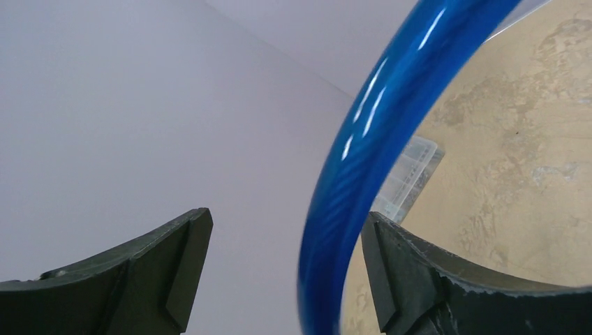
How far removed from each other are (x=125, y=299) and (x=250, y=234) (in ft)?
1.83

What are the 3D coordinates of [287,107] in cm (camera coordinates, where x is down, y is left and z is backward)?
(-16.5, 3.4, -79.6)

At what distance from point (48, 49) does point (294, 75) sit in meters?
0.54

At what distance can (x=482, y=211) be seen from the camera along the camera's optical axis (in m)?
0.51

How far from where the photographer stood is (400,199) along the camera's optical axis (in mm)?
626

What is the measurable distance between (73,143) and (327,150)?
1.848 feet

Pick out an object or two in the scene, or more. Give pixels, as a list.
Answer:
- cable (363,161)

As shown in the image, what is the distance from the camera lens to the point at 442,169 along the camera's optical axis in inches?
24.00

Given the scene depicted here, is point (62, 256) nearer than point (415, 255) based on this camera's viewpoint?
No

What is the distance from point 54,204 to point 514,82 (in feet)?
2.75

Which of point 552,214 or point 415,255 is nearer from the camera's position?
point 415,255

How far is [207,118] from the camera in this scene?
0.66m

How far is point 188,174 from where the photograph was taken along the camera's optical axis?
0.60m

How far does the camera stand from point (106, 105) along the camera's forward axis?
572 mm

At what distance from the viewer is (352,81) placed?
89.6 cm

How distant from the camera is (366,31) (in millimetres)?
740

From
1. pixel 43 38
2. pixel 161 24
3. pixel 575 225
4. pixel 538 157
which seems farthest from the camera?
pixel 161 24

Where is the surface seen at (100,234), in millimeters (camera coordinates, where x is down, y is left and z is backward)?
(110, 340, -505)
